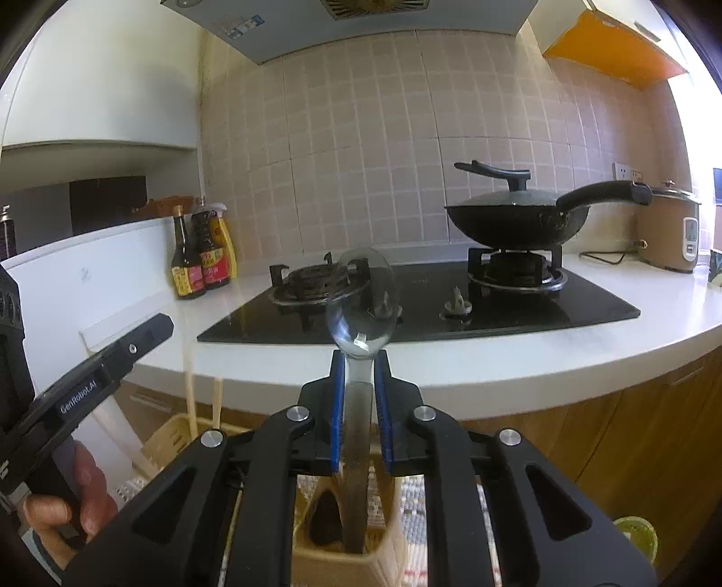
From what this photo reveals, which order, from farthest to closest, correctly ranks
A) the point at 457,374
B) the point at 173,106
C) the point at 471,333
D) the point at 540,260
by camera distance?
the point at 173,106 > the point at 540,260 > the point at 471,333 > the point at 457,374

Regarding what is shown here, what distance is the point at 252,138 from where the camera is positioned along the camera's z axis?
762mm

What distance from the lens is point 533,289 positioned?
411 mm

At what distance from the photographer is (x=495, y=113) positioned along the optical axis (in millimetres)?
618

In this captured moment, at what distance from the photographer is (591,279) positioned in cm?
43.8

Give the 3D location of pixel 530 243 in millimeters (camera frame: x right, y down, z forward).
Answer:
(292, -86, 403)

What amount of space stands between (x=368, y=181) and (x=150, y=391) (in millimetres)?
744

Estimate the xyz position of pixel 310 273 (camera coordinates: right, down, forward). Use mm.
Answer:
(-104, -44, 579)

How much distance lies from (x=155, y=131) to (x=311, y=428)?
0.962 m

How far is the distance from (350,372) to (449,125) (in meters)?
0.791

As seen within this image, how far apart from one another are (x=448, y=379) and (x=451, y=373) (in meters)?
0.011

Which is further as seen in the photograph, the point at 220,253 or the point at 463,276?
the point at 220,253

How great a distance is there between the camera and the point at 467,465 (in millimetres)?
58

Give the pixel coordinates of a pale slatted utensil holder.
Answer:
[343, 558]

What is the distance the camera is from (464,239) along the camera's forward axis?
76.0 centimetres

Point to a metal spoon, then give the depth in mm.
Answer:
(361, 307), 140 mm

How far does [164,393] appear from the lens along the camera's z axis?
347 millimetres

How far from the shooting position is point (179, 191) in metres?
0.830

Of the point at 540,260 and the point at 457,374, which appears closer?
the point at 457,374

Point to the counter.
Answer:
(541, 366)
